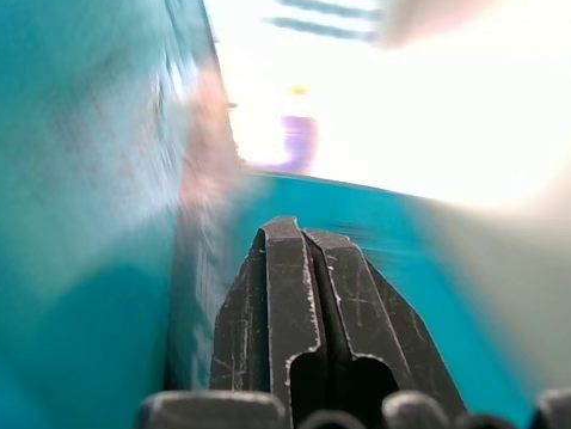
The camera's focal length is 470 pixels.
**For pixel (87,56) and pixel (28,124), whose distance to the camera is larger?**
pixel (87,56)

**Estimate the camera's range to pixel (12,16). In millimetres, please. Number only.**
59

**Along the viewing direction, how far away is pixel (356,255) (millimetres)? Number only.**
78

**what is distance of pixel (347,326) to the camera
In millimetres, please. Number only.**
66

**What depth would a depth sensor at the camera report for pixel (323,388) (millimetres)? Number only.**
63

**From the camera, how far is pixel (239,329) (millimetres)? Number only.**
63

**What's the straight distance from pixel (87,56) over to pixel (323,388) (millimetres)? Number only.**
68

